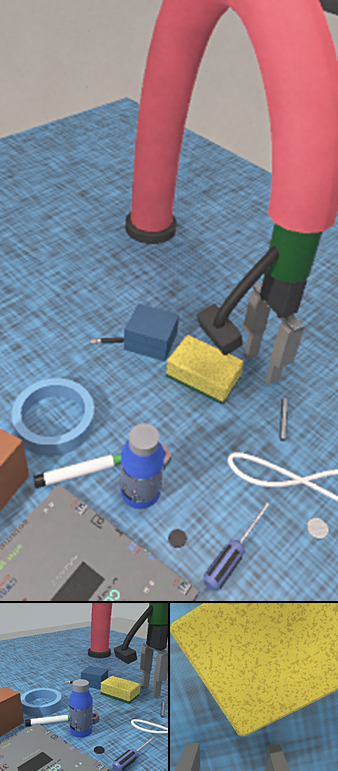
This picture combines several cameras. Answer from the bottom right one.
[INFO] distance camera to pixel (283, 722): 12.5 cm
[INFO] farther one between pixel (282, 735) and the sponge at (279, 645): pixel (282, 735)
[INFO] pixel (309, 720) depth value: 12.6 cm
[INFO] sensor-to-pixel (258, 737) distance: 12.7 cm
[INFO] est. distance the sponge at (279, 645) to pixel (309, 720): 6.9 cm
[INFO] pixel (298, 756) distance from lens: 13.4 cm
